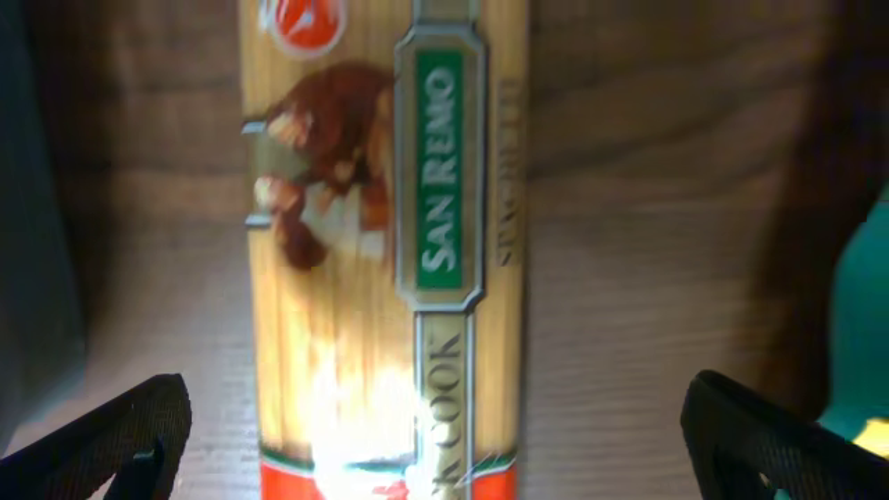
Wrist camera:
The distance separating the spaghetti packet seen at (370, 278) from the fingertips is 5 cm.
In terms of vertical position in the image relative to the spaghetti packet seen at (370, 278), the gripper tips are further down.
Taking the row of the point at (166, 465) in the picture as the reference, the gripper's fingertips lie above it.
